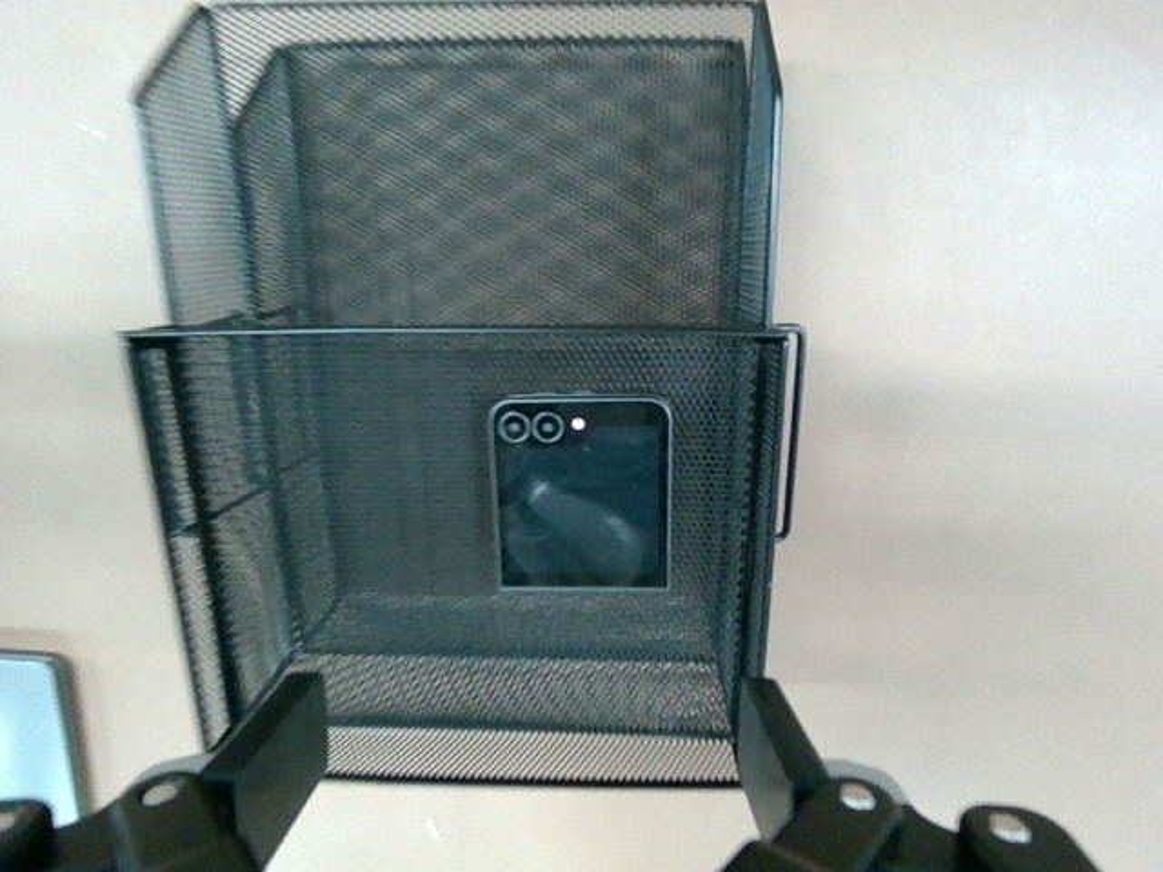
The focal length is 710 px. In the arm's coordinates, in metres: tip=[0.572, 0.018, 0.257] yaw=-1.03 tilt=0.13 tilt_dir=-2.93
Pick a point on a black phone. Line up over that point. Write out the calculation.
Black phone: pixel (611, 480)
Where the gripper would land: (582, 434)
Error right in the image ≈ 0.018 m
Error up in the image ≈ -0.025 m
Image right, in the arm's axes = (cos(yaw), sin(yaw)) = (cos(-1.03), sin(-1.03)) = (0.515, -0.857)
Image up, in the arm's axes = (-sin(yaw), cos(yaw)) = (0.857, 0.515)
Move = error right × image right + error up × image up = 0.018 × (0.515, -0.857) + (-0.025) × (0.857, 0.515) = (-0.012, -0.028) m
Target = tip + move = (0.572, 0.018) + (-0.012, -0.028) = (0.560, -0.010) m
Distance to move = √((-0.012)² + (-0.028)²) = 0.030 m
Lined up before moving (within 0.02 m)? 0.030 ≥ 0.02, so no
